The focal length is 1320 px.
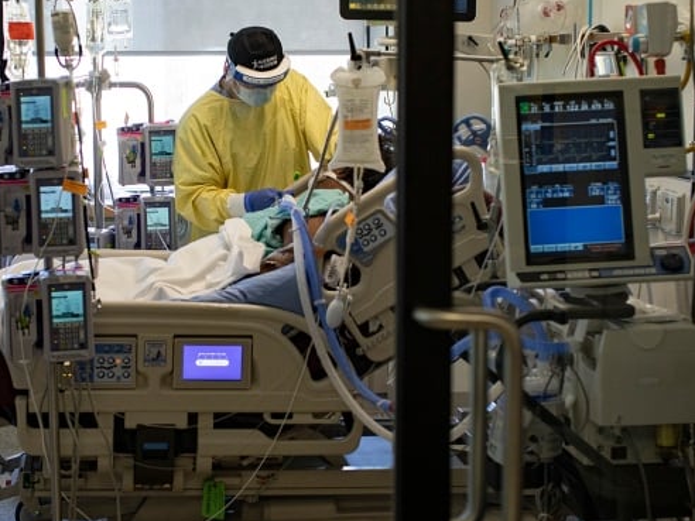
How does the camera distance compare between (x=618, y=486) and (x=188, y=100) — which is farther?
(x=188, y=100)

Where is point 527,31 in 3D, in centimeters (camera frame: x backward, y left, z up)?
(-434, -59, 75)

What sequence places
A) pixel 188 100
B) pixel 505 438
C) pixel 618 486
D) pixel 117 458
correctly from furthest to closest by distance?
1. pixel 188 100
2. pixel 117 458
3. pixel 618 486
4. pixel 505 438

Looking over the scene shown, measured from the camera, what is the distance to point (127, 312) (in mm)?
3237

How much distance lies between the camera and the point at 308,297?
10.6 ft

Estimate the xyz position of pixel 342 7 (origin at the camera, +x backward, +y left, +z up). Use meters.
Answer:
(-3.40, 0.01, 0.65)

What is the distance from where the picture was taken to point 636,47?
344 centimetres

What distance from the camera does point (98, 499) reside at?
350 centimetres

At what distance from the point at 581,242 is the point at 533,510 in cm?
73

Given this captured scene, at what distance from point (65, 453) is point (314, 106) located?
185 cm

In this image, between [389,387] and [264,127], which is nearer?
[389,387]

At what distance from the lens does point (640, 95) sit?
2.95 meters

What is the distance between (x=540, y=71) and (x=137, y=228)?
4.86 feet

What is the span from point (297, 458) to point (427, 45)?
2091 mm

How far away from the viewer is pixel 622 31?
399cm

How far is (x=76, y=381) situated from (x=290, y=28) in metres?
2.83

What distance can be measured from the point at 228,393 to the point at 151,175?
1544mm

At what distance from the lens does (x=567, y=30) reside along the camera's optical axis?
14.3 ft

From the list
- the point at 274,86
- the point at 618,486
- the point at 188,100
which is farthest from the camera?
the point at 188,100

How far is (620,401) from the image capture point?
292 centimetres

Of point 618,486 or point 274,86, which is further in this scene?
point 274,86

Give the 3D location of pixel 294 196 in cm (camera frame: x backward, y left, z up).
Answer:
(-395, 16, 19)

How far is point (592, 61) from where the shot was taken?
3.71 m
